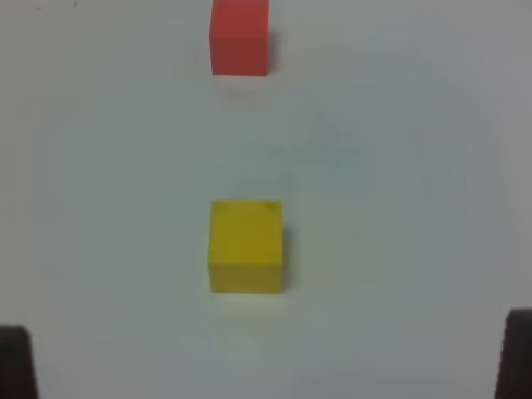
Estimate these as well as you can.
Input: If fog creeps into the image from the top edge, which of the yellow cube at (244, 258) or the small matte red cube at (240, 17) is swallowed first?
Output: the small matte red cube
Input: A curtain is lowered over the photo from its top edge. Which of the small matte red cube at (240, 17) or the yellow cube at (244, 258) gets covered first?
Output: the small matte red cube
